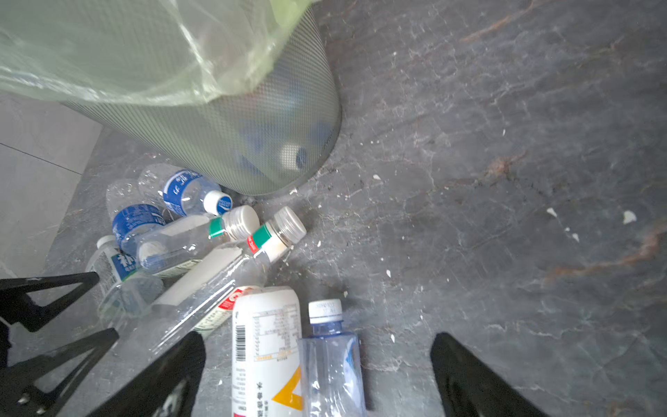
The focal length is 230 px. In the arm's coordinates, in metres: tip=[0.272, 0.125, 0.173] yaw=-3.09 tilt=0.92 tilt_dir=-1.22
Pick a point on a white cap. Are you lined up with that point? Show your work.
White cap: pixel (325, 310)
Going straight down, the gripper lands at: (375, 322)
Offset right in the image: about -0.038 m
Offset up in the image: about 0.011 m
Image right, in the arm's axes = (cos(yaw), sin(yaw)) = (cos(-3.09), sin(-3.09)) = (-0.999, -0.052)
Image up, in the arm's axes = (-sin(yaw), cos(yaw)) = (0.052, -0.999)
Move = offset right * image right + offset up * image up = -0.038 * (-0.999, -0.052) + 0.011 * (0.052, -0.999) = (0.039, -0.009) m
Target = tip + move = (0.272, 0.125) + (0.039, -0.009) = (0.311, 0.116) m
Length of the move = sqrt(0.039^2 + (-0.009)^2) = 0.040 m
Lined up (within 0.02 m)? 0.040 >= 0.02, so no
